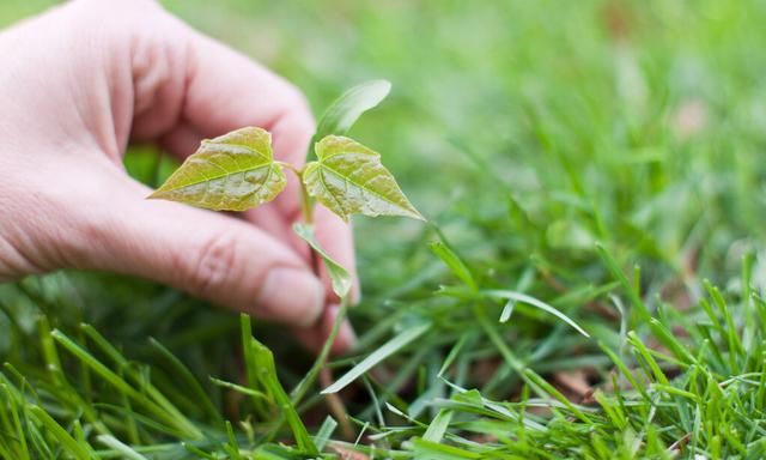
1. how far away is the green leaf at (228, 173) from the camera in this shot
31.2 cm
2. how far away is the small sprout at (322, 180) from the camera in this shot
31.6 cm
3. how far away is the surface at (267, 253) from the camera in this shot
37.4 cm
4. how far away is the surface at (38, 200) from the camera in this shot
34.2 cm
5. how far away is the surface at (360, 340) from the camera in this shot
41.6 cm
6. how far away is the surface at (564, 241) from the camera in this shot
43.0 cm
